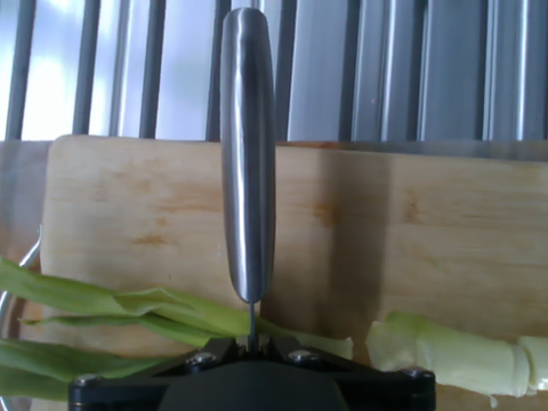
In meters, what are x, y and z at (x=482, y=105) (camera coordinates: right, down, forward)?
(0.125, -0.060, 0.314)

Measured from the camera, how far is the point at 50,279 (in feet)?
0.852

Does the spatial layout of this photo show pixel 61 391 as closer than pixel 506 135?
Yes

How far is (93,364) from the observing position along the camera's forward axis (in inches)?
10.08

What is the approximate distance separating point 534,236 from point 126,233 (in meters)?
0.227

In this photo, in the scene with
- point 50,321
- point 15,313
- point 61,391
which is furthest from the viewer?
point 15,313

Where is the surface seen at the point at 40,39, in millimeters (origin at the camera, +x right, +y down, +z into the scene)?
(-142, -101, 312)

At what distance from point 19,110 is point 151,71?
0.083 metres

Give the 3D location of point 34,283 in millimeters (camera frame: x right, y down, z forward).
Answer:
(-120, 39, 258)

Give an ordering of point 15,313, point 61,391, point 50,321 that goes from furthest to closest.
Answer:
1. point 15,313
2. point 50,321
3. point 61,391

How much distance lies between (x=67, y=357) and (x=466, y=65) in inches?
10.89

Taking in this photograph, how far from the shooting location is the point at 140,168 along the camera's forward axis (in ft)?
0.945

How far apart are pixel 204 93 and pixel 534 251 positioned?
209mm

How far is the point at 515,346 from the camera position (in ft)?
0.907

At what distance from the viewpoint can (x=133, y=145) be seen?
289mm

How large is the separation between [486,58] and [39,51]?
0.890ft

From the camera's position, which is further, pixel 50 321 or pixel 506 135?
pixel 506 135

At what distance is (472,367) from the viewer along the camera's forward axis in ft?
0.879

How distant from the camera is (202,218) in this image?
287mm

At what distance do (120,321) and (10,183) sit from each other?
0.113m

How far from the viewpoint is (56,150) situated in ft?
0.944

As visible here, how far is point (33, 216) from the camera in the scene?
0.304 meters
